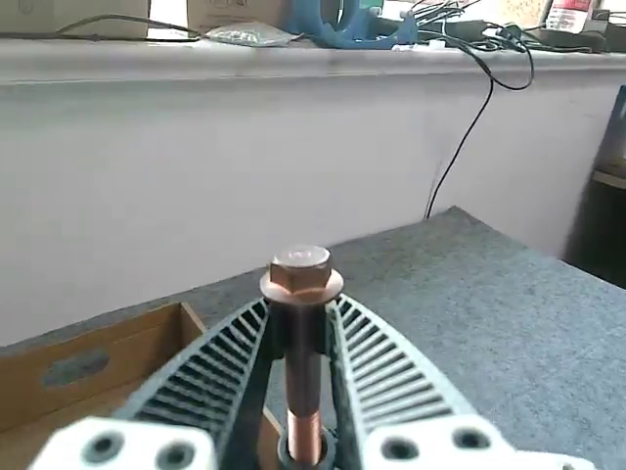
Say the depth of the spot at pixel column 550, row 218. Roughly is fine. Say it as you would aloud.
one hundred two centimetres
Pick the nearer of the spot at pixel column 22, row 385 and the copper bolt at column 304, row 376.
the copper bolt at column 304, row 376
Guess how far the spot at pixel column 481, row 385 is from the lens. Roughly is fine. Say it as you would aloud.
forty-one centimetres
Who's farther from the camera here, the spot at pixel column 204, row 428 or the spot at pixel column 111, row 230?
the spot at pixel column 111, row 230
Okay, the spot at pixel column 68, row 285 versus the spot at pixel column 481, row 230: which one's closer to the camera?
the spot at pixel column 68, row 285
